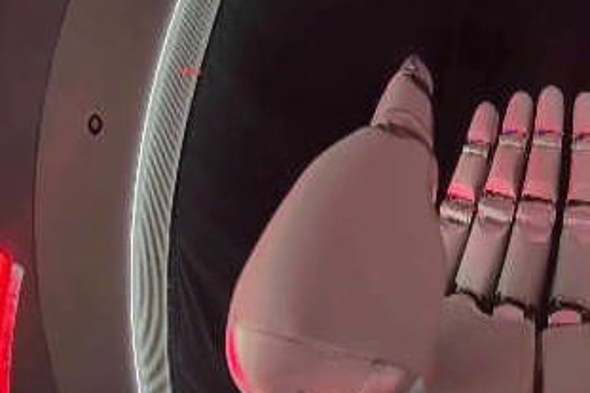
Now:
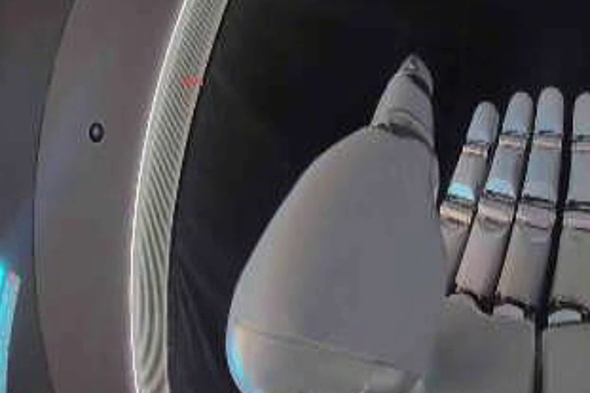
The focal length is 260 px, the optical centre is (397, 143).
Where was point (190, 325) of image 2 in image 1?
[190, 312]
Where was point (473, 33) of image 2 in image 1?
[467, 22]
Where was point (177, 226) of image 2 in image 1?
[176, 213]
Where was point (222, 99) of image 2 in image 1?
[220, 88]
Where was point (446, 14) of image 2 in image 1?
[441, 3]
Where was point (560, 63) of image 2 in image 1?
[556, 59]
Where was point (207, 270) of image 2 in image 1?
[206, 257]
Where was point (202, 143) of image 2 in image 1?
[200, 131]
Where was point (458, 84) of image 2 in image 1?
[452, 72]
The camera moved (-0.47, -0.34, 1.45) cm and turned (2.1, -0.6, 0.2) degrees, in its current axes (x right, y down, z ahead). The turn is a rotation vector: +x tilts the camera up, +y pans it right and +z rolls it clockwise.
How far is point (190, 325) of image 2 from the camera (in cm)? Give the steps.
Match in image 1: (190, 312)
Lens distortion: too large to triangulate
Estimated depth: about 69.9 cm
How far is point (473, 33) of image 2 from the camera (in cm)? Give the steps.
Match in image 1: (467, 22)
Lens distortion: too large to triangulate
Estimated depth: about 63.7 cm
